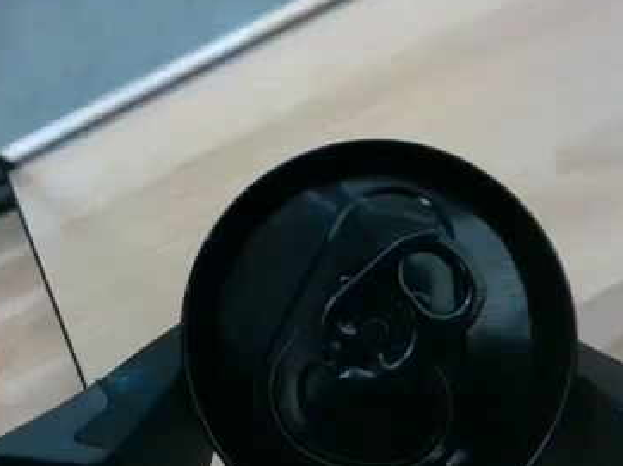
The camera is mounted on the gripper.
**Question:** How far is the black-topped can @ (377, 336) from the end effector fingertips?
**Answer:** The straight-line distance between the gripper tips and the black-topped can @ (377, 336) is 0.8 in.

